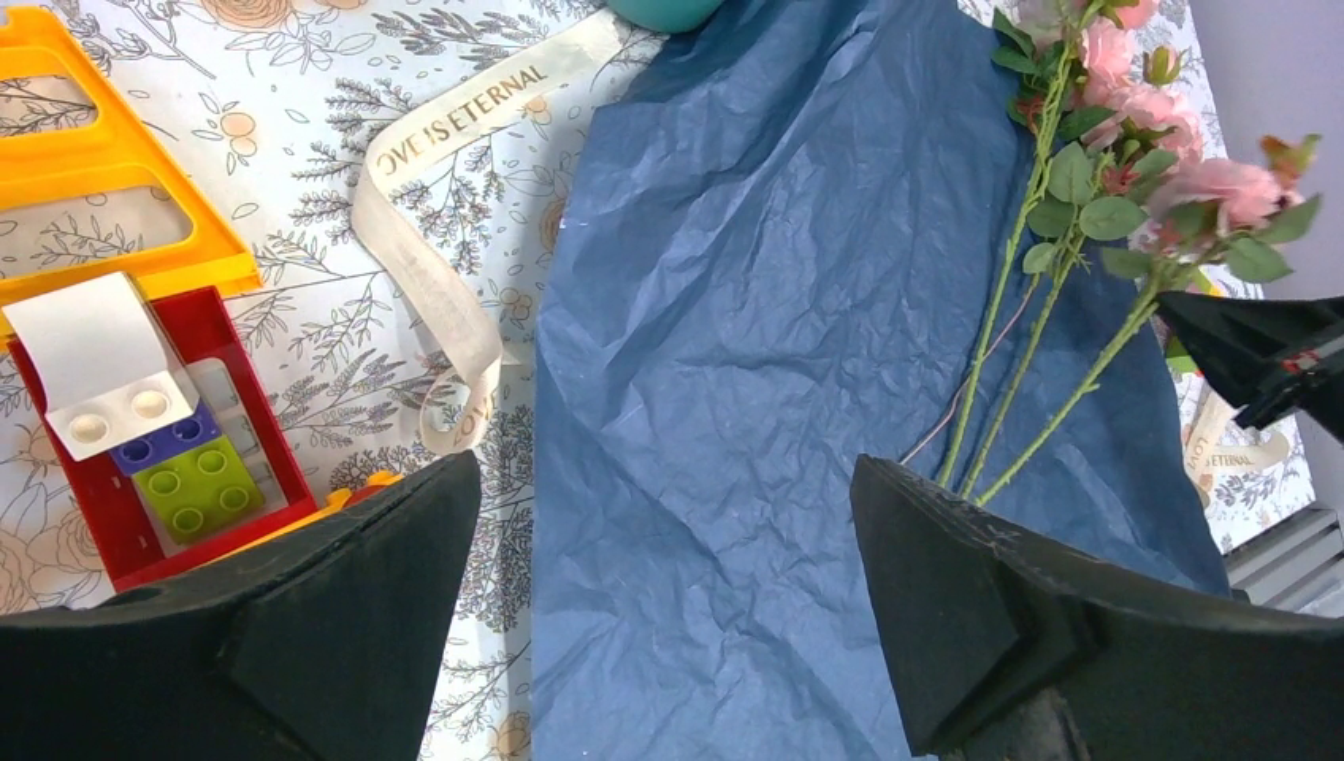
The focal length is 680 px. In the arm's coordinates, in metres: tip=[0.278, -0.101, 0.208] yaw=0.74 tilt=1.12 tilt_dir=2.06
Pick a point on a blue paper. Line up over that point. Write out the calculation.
Blue paper: pixel (861, 170)
Going straight down, the gripper lands at: (486, 496)
Offset right in the image: about 0.217 m
Offset up in the image: about 0.204 m
Image right, in the arm's axes = (cos(yaw), sin(yaw)) = (cos(0.74), sin(0.74)) = (0.738, 0.674)
Image up, in the arm's axes = (-sin(yaw), cos(yaw)) = (-0.674, 0.738)
Move = offset right * image right + offset up * image up = 0.217 * (0.738, 0.674) + 0.204 * (-0.674, 0.738) = (0.023, 0.297) m
New position = tip + move = (0.278, -0.101) + (0.023, 0.297) = (0.301, 0.196) m
Distance to move = sqrt(0.023^2 + 0.297^2) = 0.298 m
Lined up before the move (within 0.02 m)? 0.298 >= 0.02, so no
